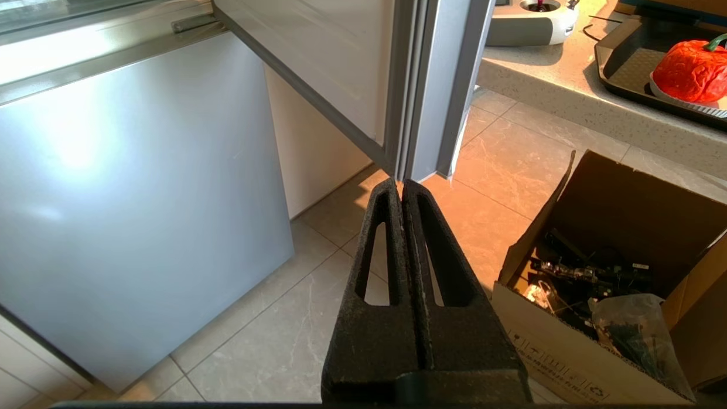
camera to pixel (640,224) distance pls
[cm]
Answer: It's about 99.7 centimetres away.
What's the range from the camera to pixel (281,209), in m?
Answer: Roughly 1.053 metres.
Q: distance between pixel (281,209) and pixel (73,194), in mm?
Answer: Roughly 494 millimetres in a straight line.
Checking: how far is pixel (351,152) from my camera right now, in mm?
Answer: That's 1288 millimetres.
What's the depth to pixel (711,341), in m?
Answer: It's 0.740 metres away.
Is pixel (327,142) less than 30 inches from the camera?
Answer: no
